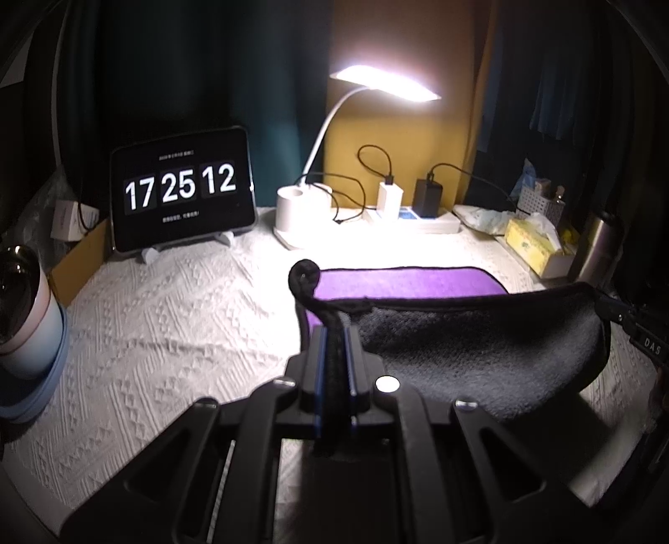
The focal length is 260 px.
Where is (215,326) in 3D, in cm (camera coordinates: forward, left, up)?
(24.4, 12.2, -5.9)

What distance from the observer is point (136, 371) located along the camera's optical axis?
7.04 inches

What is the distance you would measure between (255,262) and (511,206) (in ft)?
1.993

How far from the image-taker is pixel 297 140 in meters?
0.407

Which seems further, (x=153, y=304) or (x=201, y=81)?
(x=201, y=81)

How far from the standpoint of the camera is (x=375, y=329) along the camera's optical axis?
13.0 cm

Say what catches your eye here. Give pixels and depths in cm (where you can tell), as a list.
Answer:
- lit desk lamp [301, 200]: 37.2 cm
- tablet clock [182, 188]: 33.9 cm
- cup [24, 317]
- towel [480, 343]: 12.8 cm

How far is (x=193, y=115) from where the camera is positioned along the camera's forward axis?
1.110ft

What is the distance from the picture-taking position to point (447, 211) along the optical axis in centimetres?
49.5

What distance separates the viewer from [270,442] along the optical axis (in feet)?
0.171

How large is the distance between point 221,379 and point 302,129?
398 millimetres

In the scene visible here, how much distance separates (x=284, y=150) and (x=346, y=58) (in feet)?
0.643

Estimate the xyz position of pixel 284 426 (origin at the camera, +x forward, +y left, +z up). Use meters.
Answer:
(0.063, 0.014, -0.045)

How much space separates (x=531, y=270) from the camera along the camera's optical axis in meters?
0.355

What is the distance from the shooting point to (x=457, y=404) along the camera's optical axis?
0.064 metres

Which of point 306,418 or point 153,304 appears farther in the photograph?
point 153,304

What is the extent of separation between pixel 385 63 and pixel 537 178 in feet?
1.366
